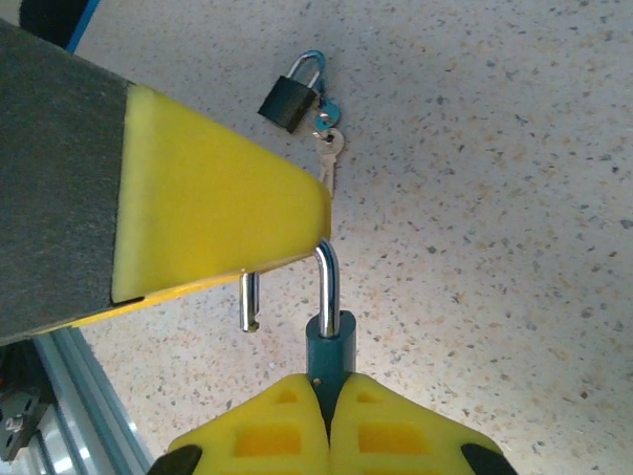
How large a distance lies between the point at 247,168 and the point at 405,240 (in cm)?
12.7

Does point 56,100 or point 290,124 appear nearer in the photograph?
point 56,100

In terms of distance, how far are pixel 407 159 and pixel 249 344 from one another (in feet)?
0.422

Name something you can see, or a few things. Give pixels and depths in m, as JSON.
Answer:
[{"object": "teal padlock", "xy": [330, 343], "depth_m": 0.084}]

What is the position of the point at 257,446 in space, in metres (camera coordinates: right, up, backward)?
(-0.010, -0.037, -0.071)

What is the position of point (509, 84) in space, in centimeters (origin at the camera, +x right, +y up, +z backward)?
(8.5, 6.7, -18.0)

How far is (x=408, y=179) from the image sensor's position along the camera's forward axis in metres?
0.196

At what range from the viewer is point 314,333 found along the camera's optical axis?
87 millimetres

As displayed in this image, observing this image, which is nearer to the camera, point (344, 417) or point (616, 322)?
point (344, 417)

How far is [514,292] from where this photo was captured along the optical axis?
0.156m

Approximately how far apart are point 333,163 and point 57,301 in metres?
0.175

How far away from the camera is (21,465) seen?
33.0 cm

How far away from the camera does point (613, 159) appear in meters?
0.148

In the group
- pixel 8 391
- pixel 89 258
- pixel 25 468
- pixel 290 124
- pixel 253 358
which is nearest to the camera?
pixel 89 258

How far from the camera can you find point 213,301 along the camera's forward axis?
252mm

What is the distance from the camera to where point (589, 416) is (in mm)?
132

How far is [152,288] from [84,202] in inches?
0.68

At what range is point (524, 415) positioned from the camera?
0.142 metres
